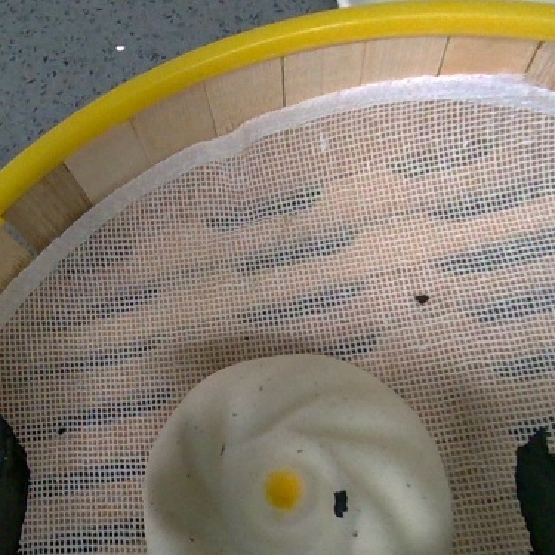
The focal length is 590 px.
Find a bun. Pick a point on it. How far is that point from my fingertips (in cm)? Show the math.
Where the fingertips would meet: pixel (264, 464), depth ≈ 10.2 cm
Bun: pixel (293, 533), depth ≈ 9.3 cm
Ahead = object depth - fingertip depth = 9.3 - 10.2 = -0.9 cm
Right of the fingertips ≈ 0.4 cm
Down from the fingertips ≈ 0.9 cm
Total distance = sqrt(ahead^2 + right^2 + down^2) = sqrt((-0.9)^2 + 0.4^2 + 0.9^2) = 1.3 cm
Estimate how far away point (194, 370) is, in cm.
13.9
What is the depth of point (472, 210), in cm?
14.0
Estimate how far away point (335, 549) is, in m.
0.092
